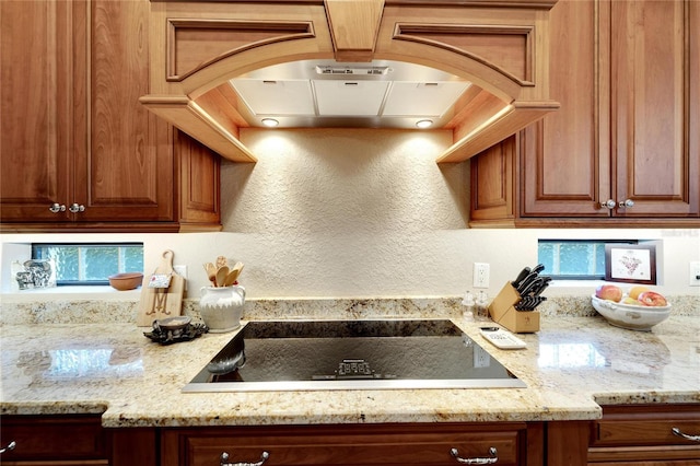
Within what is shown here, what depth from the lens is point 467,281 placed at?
5.36 feet

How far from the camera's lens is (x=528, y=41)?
0.91m

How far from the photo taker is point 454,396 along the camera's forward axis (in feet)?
2.88

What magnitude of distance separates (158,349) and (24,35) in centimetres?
128

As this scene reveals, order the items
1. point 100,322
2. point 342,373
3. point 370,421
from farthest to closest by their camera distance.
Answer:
point 100,322 > point 342,373 > point 370,421

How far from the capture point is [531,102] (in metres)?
0.92

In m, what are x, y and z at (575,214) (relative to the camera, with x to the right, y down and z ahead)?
(0.89, -0.07, 1.24)

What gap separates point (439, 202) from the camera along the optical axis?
163 cm

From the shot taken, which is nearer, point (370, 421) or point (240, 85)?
point (370, 421)

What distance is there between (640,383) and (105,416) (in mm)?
1493

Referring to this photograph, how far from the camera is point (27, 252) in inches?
61.3

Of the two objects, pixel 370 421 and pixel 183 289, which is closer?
pixel 370 421

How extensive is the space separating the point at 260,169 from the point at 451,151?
0.94 metres

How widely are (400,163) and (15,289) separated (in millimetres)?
1971

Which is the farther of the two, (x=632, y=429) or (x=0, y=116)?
(x=0, y=116)

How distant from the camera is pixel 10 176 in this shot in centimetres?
116

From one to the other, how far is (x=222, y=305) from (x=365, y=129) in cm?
109

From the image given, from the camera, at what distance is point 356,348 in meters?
1.28

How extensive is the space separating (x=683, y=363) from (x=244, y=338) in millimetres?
1629

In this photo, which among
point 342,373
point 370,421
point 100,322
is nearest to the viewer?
point 370,421

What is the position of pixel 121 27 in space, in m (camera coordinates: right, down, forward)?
(-0.86, -0.77, 1.18)

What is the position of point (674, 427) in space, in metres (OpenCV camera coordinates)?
(0.96, 0.57, 0.93)

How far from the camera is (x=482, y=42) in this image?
2.96ft
